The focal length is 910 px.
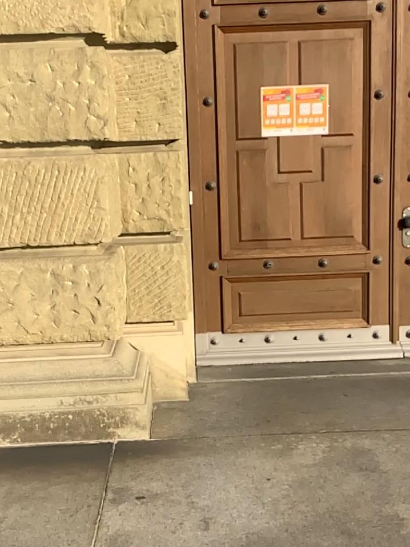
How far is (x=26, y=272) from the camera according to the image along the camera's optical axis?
15.0 ft

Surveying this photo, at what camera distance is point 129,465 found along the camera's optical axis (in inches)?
165

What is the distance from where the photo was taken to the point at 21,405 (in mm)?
4309

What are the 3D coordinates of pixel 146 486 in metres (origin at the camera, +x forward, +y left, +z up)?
(3.92, 0.26, -0.93)

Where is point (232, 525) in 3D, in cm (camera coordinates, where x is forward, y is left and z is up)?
(350, -11, -98)

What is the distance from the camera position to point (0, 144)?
4.48 metres

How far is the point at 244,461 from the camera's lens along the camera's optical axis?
419cm

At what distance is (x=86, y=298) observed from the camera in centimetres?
458

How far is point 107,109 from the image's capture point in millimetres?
4577

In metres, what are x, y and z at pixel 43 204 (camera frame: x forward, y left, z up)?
(4.51, 0.80, 0.34)

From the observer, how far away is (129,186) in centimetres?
482

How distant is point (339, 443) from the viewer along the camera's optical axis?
435 cm
